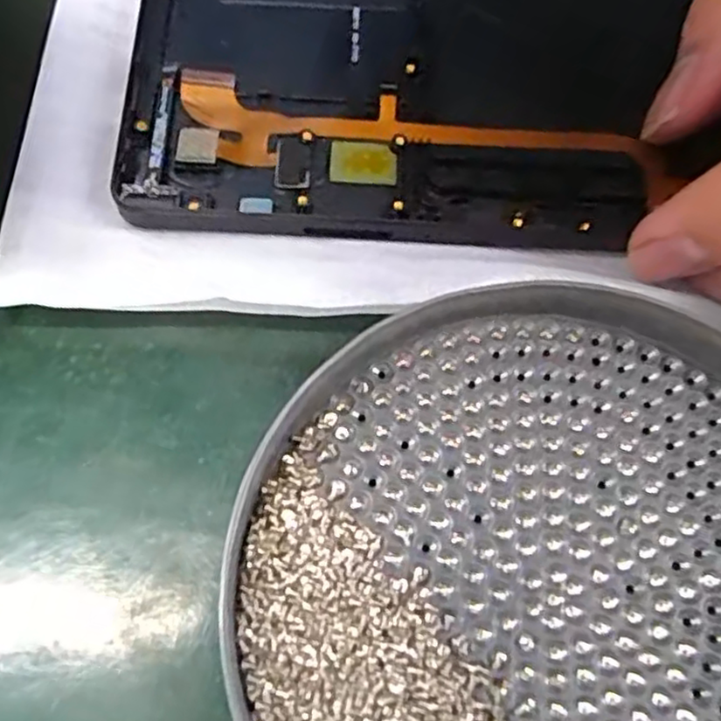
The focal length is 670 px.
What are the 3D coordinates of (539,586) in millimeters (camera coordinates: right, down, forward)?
(32, 40, 115)

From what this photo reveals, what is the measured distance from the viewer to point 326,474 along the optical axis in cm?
12.3

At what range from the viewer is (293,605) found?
0.356ft

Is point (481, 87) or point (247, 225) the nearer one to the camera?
point (247, 225)

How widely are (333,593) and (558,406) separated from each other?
5.6 centimetres

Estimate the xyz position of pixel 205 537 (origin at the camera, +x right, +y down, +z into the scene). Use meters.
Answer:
(-0.029, 0.034, 0.122)

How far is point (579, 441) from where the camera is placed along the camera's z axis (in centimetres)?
12.7

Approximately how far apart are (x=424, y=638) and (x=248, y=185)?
102mm

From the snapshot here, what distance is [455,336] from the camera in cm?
13.5

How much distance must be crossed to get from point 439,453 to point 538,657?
4.0 centimetres

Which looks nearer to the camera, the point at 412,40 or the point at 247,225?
the point at 247,225

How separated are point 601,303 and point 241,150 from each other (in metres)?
0.085

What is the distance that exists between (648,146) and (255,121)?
8.9 cm

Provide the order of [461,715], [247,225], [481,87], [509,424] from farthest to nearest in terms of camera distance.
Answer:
[481,87] > [247,225] > [509,424] > [461,715]

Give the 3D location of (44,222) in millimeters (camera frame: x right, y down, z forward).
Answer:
(-67, -28, 146)

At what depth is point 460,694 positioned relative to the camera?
0.344 feet

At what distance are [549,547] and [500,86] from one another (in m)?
0.113

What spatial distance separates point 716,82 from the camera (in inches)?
5.82

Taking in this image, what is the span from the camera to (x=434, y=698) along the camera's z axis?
10.3 centimetres

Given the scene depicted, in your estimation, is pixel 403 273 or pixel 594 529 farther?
pixel 403 273

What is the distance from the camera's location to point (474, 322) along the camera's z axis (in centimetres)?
13.7

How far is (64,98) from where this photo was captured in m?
0.163

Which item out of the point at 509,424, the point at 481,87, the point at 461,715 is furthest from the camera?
the point at 481,87
